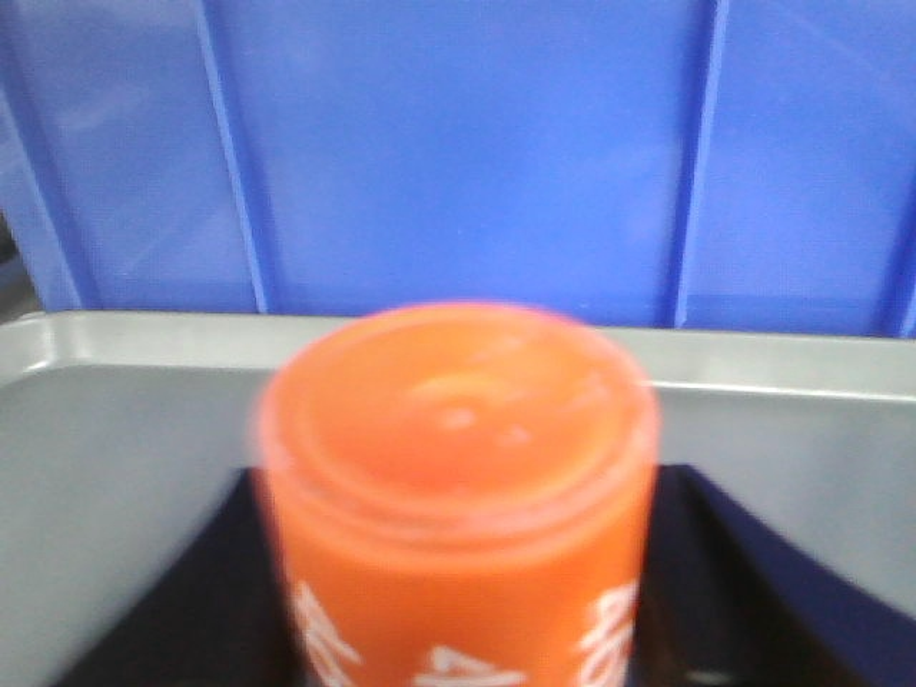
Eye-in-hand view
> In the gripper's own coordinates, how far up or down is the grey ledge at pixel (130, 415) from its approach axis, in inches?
1.4 down
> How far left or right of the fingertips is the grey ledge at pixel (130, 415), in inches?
3.9 left
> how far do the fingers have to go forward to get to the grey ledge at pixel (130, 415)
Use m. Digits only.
0.094
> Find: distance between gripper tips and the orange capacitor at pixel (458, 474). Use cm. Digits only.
4.8
